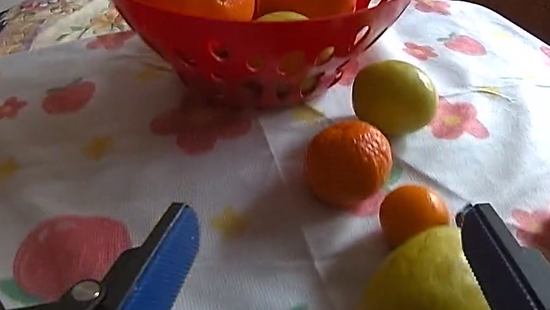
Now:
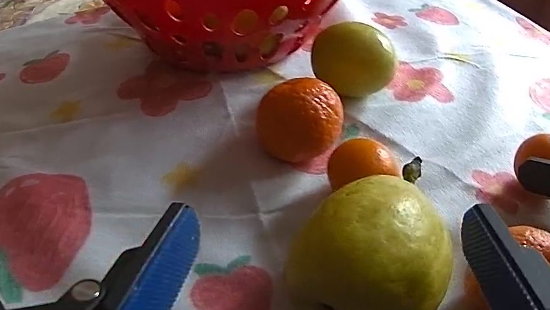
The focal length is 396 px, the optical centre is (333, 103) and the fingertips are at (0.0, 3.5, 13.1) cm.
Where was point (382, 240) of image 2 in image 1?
[458, 296]
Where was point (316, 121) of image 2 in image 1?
[369, 168]
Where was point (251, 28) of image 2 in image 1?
[296, 68]
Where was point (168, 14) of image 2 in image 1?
[210, 54]
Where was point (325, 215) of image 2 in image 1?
[400, 273]
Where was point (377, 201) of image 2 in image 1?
[449, 258]
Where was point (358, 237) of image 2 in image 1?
[436, 295]
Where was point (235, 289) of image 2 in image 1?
out of view
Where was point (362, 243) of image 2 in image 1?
[440, 300]
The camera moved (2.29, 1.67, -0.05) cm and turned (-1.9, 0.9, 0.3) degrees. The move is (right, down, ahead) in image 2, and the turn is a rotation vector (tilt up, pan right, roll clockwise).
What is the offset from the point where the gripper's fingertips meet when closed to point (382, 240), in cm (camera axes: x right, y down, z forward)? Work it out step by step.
In image 1: (458, 296)
Lens distortion: too large to triangulate
Depth by eye ~ 11.3 cm
Right of the camera ~ 1.5 cm
Down from the camera ~ 4.1 cm
Offset = (right, down, depth) - fingertips = (1.5, 4.1, 11.3) - (0.0, 3.5, 13.1) = (1.5, 0.6, -1.8) cm
Between the fingers? yes
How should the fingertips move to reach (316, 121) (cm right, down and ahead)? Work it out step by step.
In image 1: (369, 168)
Lens distortion: small
Without the rotation = (369, 168) rotated by (1.9, -0.9, -0.3) degrees = (363, 154)
Parallax in x = 363 - 316 = 47 px
Pixels from centre = 363 - 333 = 30 px
Depth = (focal length * move right - pixels from centre * move ahead) / parallax = (396 * 2.29 - 30 * (-0.05)) / 47 = (906.84 - (-1.5)) / 47 = 908.34 / 47 = 19.3 cm
Right of the camera = (x - centre x) * depth / focal length = (316 - 333) * 19.3 / 396 = -0.8 cm
Down from the camera = (y - centre y) * depth / focal length = (121 - 103) * 19.3 / 396 = 0.9 cm
Offset = (right, down, depth) - fingertips = (-0.8, 0.9, 19.3) - (0.0, 3.5, 13.1) = (-0.8, -2.6, 6.2) cm
Between the fingers? no
